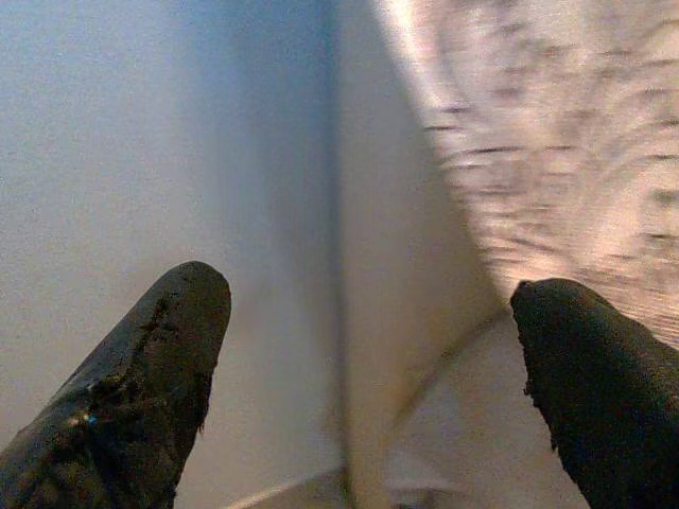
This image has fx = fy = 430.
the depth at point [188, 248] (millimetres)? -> It's roughly 448 millimetres from the lens.
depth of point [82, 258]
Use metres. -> It's about 0.399 metres away.
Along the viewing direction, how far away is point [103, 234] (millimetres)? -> Maybe 398 millimetres.
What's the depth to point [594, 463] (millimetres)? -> It's 72 millimetres away.
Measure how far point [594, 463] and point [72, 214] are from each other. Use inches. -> Approximately 16.4 inches.
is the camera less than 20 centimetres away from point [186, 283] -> Yes.
